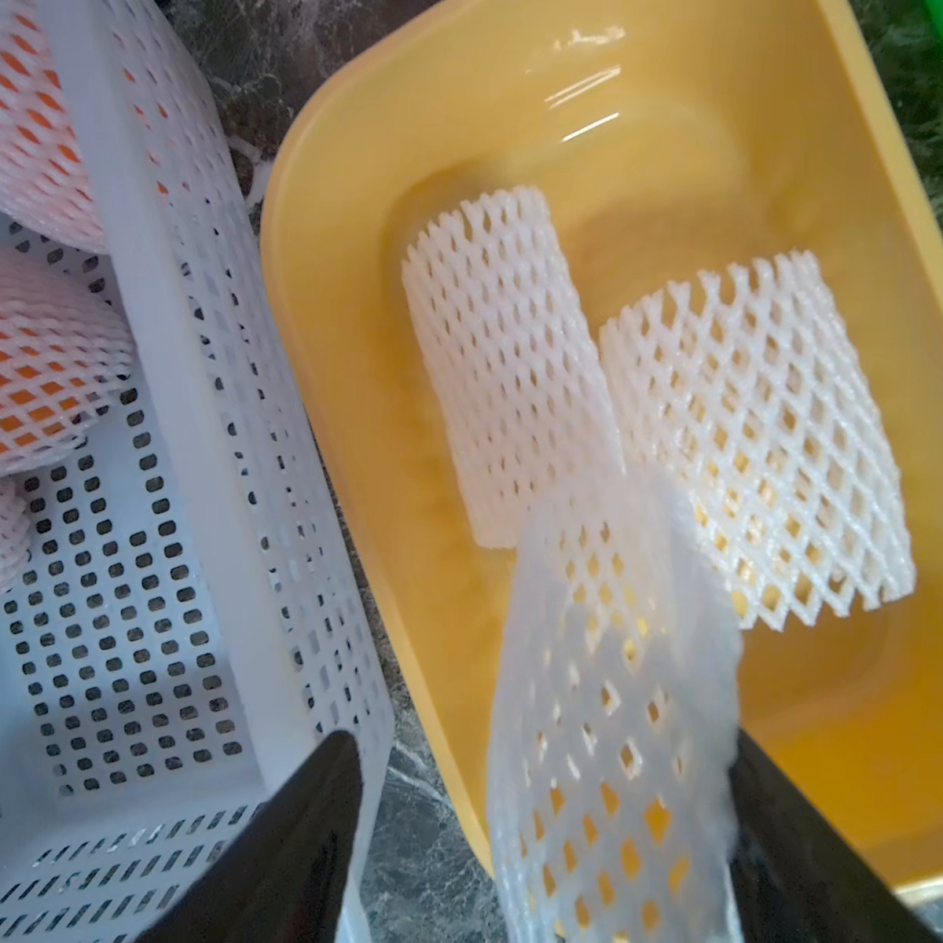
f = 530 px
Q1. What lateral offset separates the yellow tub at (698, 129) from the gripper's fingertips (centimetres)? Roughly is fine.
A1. right: 6 centimetres

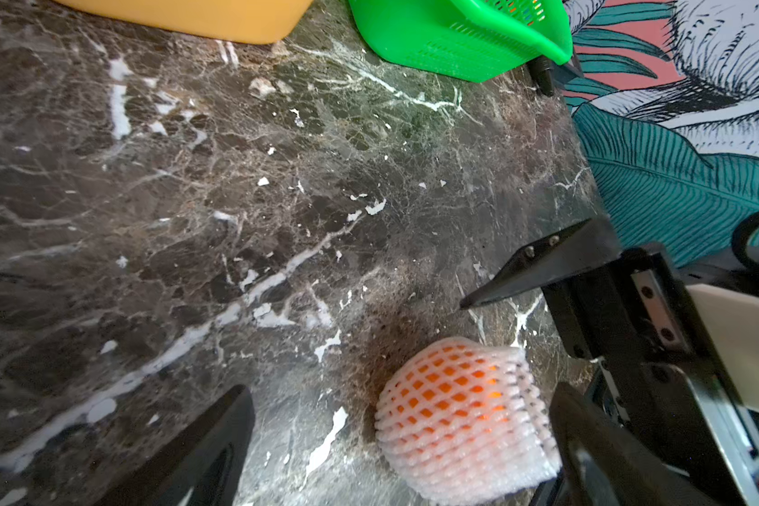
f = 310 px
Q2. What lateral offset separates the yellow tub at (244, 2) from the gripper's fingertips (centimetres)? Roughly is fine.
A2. left: 8 centimetres

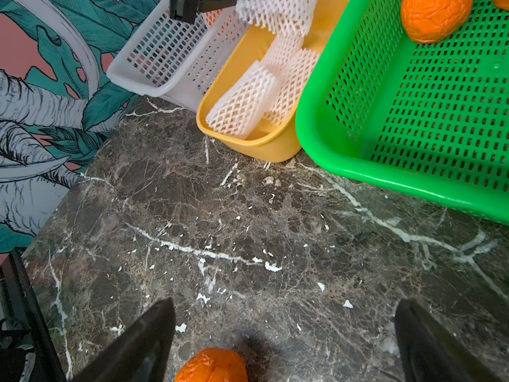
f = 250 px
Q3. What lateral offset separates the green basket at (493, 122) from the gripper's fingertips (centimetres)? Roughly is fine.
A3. right: 20 centimetres

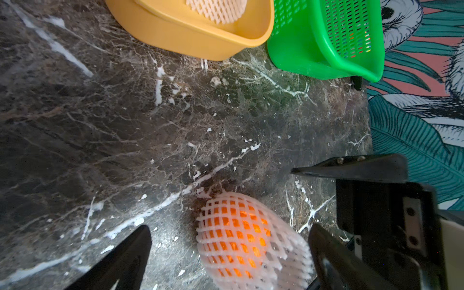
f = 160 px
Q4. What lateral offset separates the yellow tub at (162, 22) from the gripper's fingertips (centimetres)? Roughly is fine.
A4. left: 5 centimetres

